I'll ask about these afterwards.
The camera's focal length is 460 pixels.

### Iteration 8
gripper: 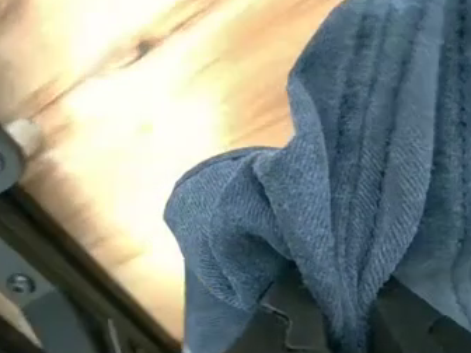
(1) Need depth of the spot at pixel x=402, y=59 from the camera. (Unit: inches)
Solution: The camera is 3.9 in from the spot at pixel x=402, y=59.
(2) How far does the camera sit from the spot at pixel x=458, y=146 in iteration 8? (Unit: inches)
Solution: I'd estimate 3.8 in.

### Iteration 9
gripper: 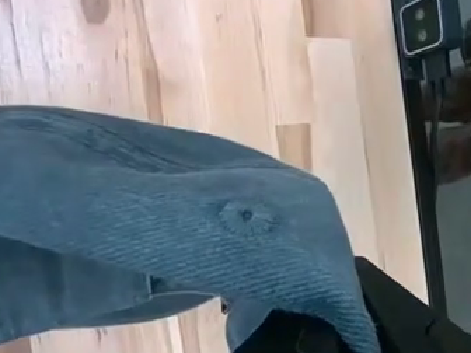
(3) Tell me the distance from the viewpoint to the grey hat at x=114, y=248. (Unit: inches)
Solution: About 3.1 in.
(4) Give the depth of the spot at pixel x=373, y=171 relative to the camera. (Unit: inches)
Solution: 15.2 in or so.
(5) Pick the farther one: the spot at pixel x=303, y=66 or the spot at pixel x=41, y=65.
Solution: Farther: the spot at pixel x=303, y=66
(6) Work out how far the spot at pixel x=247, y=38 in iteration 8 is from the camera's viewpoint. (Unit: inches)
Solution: The spot at pixel x=247, y=38 in iteration 8 sits about 6.4 in away.
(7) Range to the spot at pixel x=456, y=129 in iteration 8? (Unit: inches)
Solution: I'd say 3.8 in.
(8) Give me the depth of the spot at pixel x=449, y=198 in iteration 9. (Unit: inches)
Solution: It's 55.8 in away.
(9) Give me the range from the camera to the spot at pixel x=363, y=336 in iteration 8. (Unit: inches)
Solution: It's roughly 3.1 in from the lens.
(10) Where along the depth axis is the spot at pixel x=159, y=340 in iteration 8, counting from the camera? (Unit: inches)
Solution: That's 8.8 in.
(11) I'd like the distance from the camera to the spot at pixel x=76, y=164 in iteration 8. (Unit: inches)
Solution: Approximately 7.4 in.
